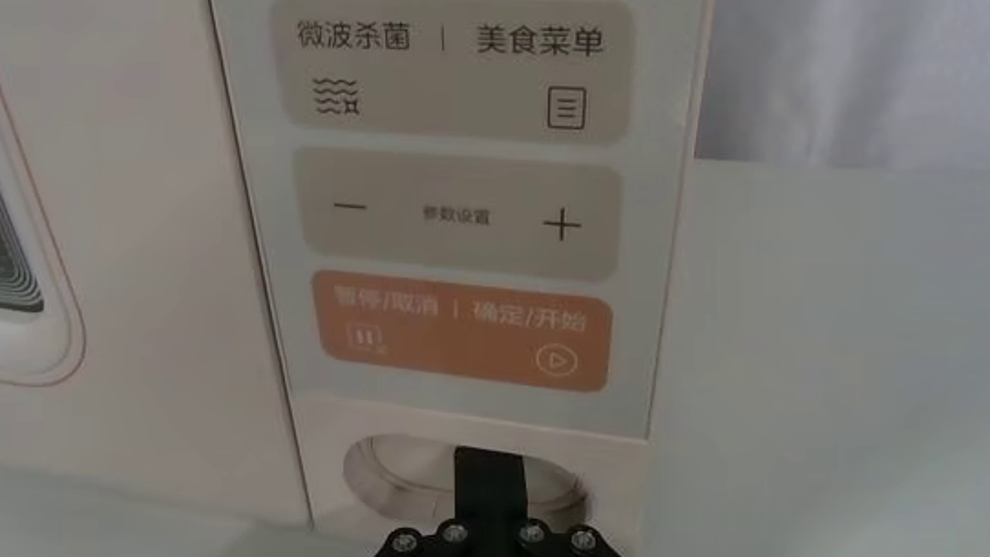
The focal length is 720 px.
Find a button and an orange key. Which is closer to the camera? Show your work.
Button: pixel (389, 470), depth ≈ 16.7 cm
Orange key: pixel (463, 333), depth ≈ 14.0 cm
Depths: 14.0 < 16.7
Closer to the camera: orange key
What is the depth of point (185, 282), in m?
0.15
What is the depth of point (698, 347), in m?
0.27
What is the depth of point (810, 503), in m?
0.21
